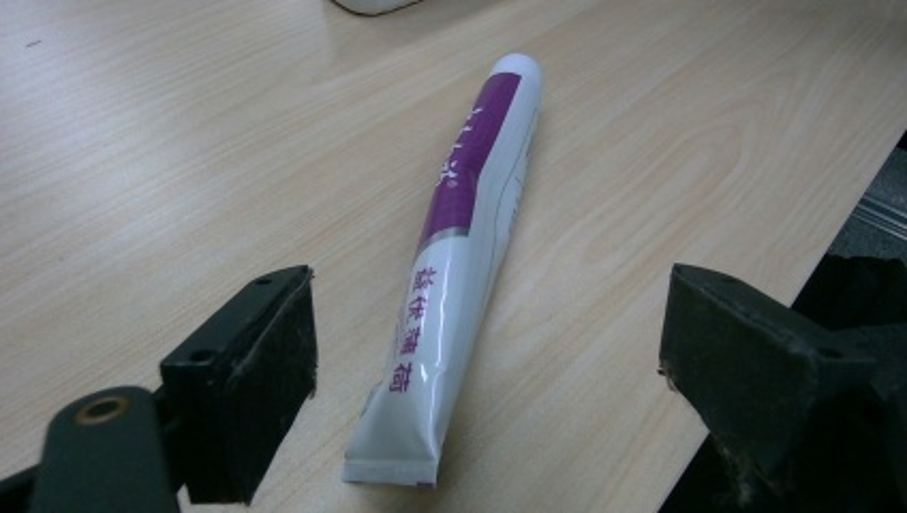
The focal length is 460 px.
(1) Along the viewing direction, how far away is the toothpaste tube? No need to be exact.
Solution: 14 cm.
(2) I'm curious how wide the toothpaste tube is. No need to be exact.
Solution: 3 cm.
